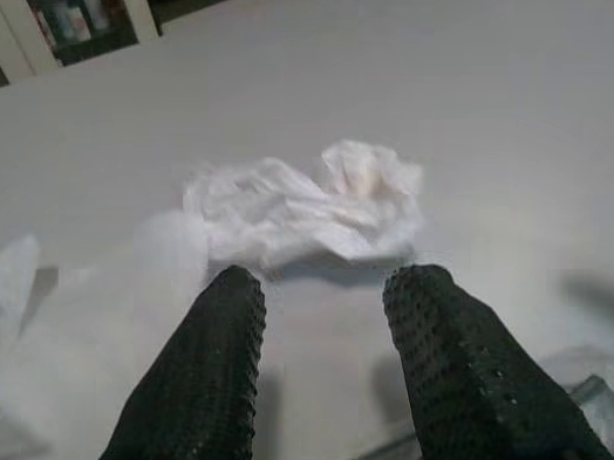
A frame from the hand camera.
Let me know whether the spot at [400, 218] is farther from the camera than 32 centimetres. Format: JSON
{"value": false}

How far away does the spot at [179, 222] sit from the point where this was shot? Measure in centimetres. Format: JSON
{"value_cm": 18}

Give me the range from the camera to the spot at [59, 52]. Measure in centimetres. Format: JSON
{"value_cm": 107}

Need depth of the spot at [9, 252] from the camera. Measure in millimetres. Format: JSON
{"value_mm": 187}

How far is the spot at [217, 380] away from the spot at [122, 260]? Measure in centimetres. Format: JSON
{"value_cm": 11}

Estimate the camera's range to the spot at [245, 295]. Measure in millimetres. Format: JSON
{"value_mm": 87}

